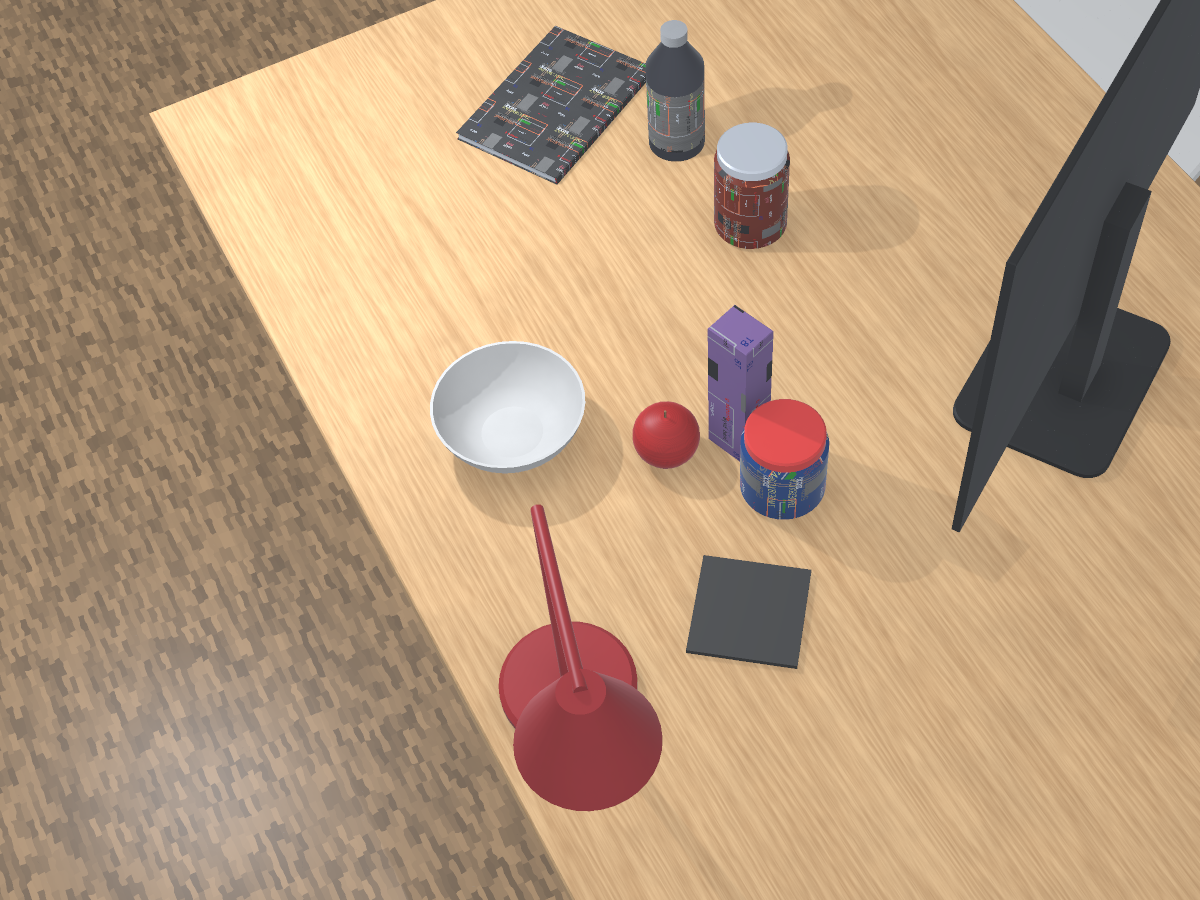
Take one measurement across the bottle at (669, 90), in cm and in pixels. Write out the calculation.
Actual size ~ 6.4 cm
Edge pixels: (647, 92), (704, 89)
Size in the image = sqrt((704 - 647)**2 + (92 - 89)**2) = 57 px
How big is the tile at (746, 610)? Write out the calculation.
Actual size ~ 10.7 cm
Edge pixels: (694, 603), (803, 619)
Size in the image = sqrt((803 - 694)**2 + (619 - 603)**2) = 110 px
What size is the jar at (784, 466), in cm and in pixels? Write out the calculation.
Actual size ~ 12.3 cm
Edge pixels: (784, 399), (784, 519)
Size in the image = 519 - 399 = 120 px
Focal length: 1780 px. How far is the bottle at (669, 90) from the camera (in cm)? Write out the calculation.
Distance from the camera = focal length * actual size / size in the image = 1780 * 6.4 / 57 = 199.9 cm
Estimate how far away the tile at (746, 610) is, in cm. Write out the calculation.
Distance from the camera = focal length * actual size / size in the image = 1780 * 10.7 / 110 = 173.1 cm
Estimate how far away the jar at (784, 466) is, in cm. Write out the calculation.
Distance from the camera = focal length * actual size / size in the image = 1780 * 12.3 / 120 = 182.4 cm
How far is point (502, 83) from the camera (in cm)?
216.8
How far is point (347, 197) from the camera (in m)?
2.092
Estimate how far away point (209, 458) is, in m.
3.010
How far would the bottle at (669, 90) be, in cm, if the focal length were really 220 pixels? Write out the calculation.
Distance from the camera = focal length * actual size / size in the image = 220 * 6.4 / 57 = 24.7 cm
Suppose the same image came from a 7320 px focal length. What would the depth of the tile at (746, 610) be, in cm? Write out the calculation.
Distance from the camera = focal length * actual size / size in the image = 7320 * 10.7 / 110 = 712.0 cm
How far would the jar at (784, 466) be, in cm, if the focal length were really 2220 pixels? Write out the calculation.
Distance from the camera = focal length * actual size / size in the image = 2220 * 12.3 / 120 = 227.6 cm
